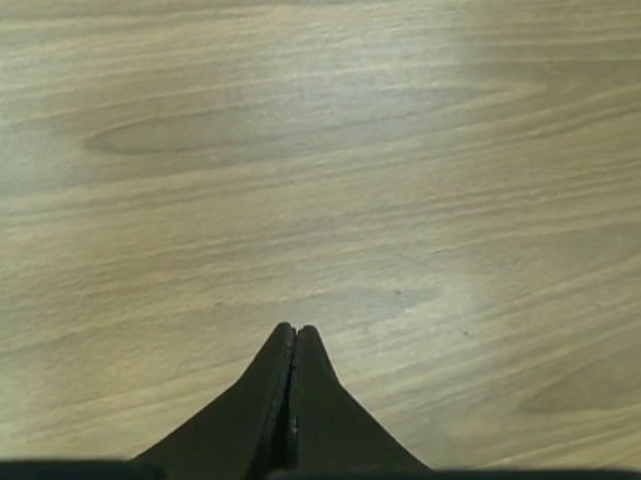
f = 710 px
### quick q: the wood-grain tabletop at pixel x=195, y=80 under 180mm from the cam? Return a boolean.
false

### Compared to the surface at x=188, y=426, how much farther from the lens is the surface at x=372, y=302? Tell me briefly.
Looks like 201mm.

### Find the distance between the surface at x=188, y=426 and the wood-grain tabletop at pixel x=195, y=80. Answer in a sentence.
My estimate is 189mm.

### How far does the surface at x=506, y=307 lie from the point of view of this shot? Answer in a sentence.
It's about 311mm away.

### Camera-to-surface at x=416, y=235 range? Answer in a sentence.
Its depth is about 293mm.

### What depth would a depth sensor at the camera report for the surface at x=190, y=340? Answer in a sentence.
The surface at x=190, y=340 sits about 273mm away.

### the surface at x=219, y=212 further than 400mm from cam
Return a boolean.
false

